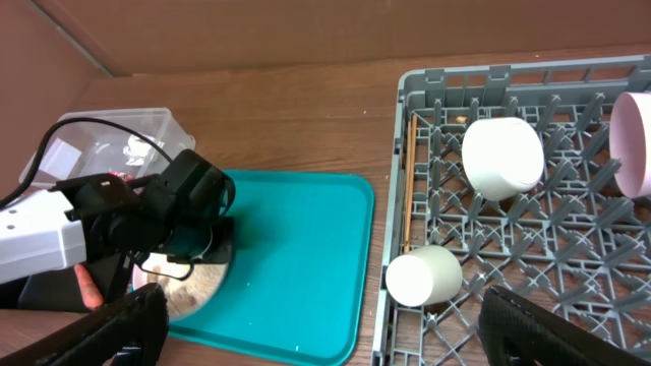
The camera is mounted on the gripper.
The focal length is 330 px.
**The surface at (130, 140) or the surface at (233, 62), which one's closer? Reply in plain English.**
The closer one is the surface at (130, 140).

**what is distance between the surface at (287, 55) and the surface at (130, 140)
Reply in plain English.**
Roughly 0.395 metres.

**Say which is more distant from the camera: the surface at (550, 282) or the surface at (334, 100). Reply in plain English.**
The surface at (334, 100) is the more distant one.

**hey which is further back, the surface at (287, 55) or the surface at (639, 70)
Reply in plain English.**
I'd go with the surface at (287, 55).

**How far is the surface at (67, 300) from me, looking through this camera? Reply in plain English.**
Somewhere near 0.621 metres.

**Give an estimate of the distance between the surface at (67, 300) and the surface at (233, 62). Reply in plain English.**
Approximately 0.620 metres.

